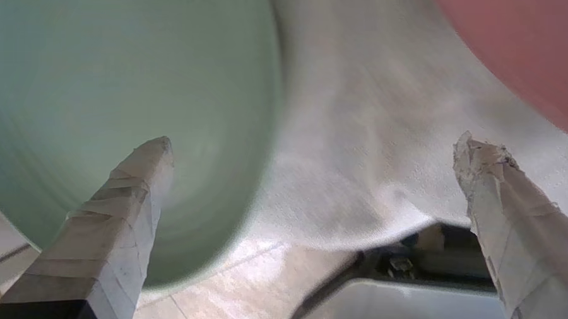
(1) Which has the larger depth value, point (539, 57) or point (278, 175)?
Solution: Point (278, 175)
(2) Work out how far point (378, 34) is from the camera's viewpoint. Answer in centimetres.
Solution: 12.4 centimetres
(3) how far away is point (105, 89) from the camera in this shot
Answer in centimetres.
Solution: 16.3 centimetres
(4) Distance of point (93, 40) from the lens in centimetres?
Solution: 15.2 centimetres
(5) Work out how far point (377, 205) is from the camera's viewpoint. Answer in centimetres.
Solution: 16.5 centimetres
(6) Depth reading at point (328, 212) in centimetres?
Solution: 17.6 centimetres
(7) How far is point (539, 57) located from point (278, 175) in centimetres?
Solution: 10.4 centimetres
